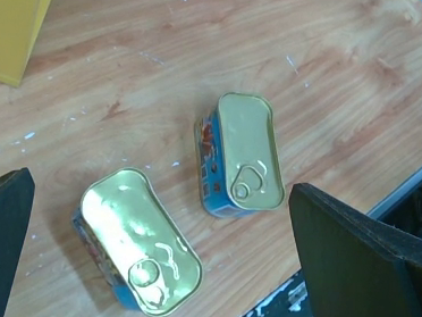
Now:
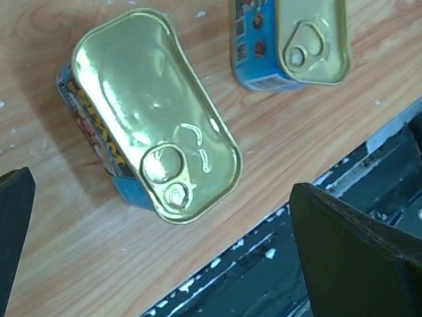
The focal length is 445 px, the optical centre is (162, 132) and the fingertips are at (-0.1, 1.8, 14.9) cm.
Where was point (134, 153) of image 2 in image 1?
[124, 266]
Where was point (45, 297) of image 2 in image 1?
out of view
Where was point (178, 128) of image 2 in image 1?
[154, 247]
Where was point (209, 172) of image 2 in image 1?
[179, 278]
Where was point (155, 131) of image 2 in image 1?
[138, 250]
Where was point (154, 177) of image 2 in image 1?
[138, 283]
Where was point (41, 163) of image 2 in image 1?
[60, 278]
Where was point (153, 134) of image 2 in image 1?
[137, 252]
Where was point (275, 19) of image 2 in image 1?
[223, 166]
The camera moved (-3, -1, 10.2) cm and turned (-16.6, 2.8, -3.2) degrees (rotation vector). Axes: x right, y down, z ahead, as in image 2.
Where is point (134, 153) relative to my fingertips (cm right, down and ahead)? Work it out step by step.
In image 1: (124, 266)
Lens distortion: small
With the camera's turn undone = (124, 266) rotated by (16.6, -2.8, 3.2) degrees = (100, 131)
Shift in x = 100 − 134 = -34 px
Pixels from centre = 100 − 162 = -62 px
Depth = (focal length × move right − pixels from centre × move ahead) / shift = (445 × (-3) − (-62) × 10.2) / (-34) = (-1335 − (-632.4)) / (-34) = -702.6 / (-34) = 20.7 cm
Right of the camera = (x − centre x) × depth / focal length = (134 − 162) × 20.7 / 445 = -1.3 cm
Down from the camera = (y − centre y) × depth / focal length = (153 − 132) × 20.7 / 445 = 1.0 cm
Offset = (right, down, depth) − fingertips = (-1.3, 1.0, 20.7) − (-0.1, 1.8, 14.9) = (-1.2, -0.8, 5.8) cm
Between the fingers? no
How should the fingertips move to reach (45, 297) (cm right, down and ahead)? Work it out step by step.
In image 1: out of view, so can't triangulate
Depth ≈ 22.9 cm
Right of the camera = (x − centre x) × depth / focal length = (45 − 162) × 22.9 / 445 = -6.0 cm
Down from the camera = (y − centre y) × depth / focal length = (297 − 132) × 22.9 / 445 = 8.5 cm
Offset = (right, down, depth) − fingertips = (-6.0, 8.5, 22.9) − (-0.1, 1.8, 14.9) = (-5.9, 6.7, 8.0) cm
Between the fingers? no
